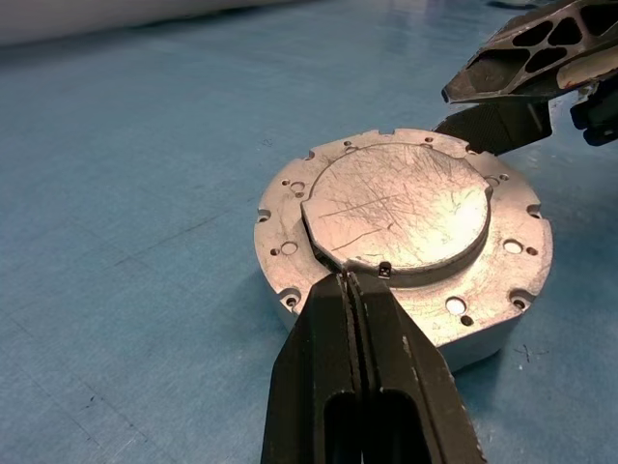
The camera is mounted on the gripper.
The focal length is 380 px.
The surface at (1, 130) and the surface at (478, 56) differ in depth, and the closer of them is the surface at (478, 56).
In camera coordinates, the surface at (486, 145) has a depth of 6.7 inches.
The surface at (478, 56) and the surface at (18, 309) sit about 8.0 inches from each other.
Of the surface at (167, 426) and the surface at (18, 309), the one with the larger depth is the surface at (18, 309).
The camera depth at the surface at (212, 226) is 7.2 inches.
The distance of the surface at (212, 226) from the surface at (1, 130) is about 8.3 inches.
